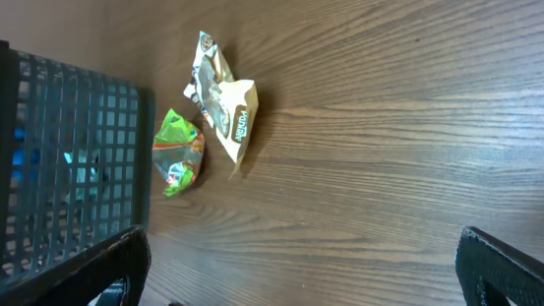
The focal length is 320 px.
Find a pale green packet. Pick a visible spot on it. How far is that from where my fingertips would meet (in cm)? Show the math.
Where the fingertips would meet: pixel (300, 244), depth ≈ 9.5 cm
Pale green packet: pixel (178, 142), depth ≈ 57.6 cm
Forward = object depth - fingertip depth = 57.6 - 9.5 = 48.1 cm
Right of the fingertips ≈ -22.1 cm
Down from the fingertips ≈ -0.8 cm
Distance = sqrt(forward^2 + right^2 + down^2) = sqrt(48.1^2 + (-22.1)^2 + (-0.8)^2) = 52.9 cm
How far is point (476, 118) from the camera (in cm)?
31.8
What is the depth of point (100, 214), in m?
0.618
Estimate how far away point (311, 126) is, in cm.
44.4
